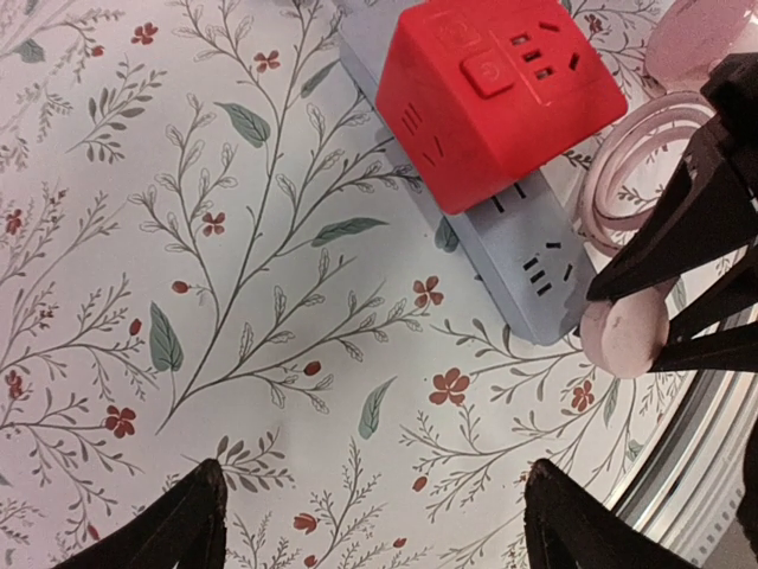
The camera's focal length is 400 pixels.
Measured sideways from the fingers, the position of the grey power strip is 61 mm to the right.
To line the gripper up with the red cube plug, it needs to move 32 mm to the right.
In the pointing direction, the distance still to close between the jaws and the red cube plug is 50 mm.
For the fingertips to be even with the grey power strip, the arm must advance 91 mm.
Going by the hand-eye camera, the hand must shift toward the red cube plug up.
